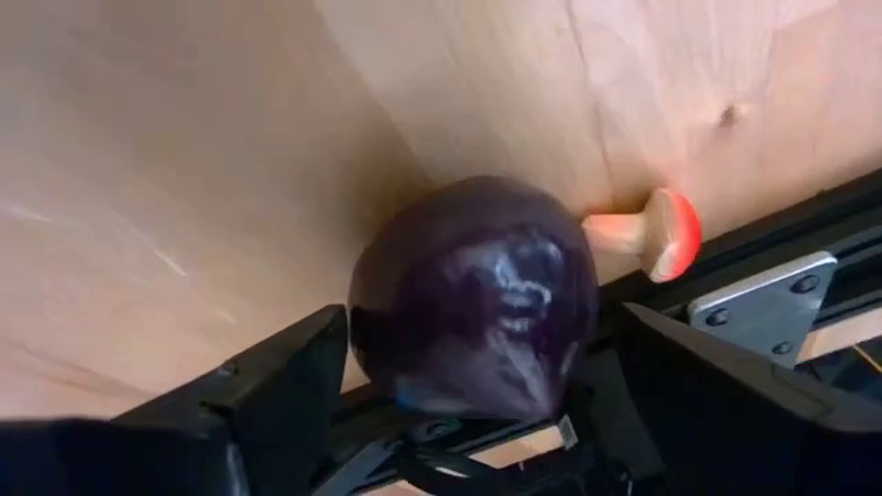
If I'm looking through this camera, how far away is the black frame rail? Tell me briefly. The black frame rail sits about 0.168 metres away.
Is the width of the round purple eggplant above 0.12 metres? Reply YES or NO. NO
What's the z-distance of the round purple eggplant from the camera? Tell me briefly. 0.097 metres.
How far do you reckon the black frame rail near column 751, row 244 is from the round purple eggplant near column 474, row 298? Tell me briefly. Looks like 0.132 metres.
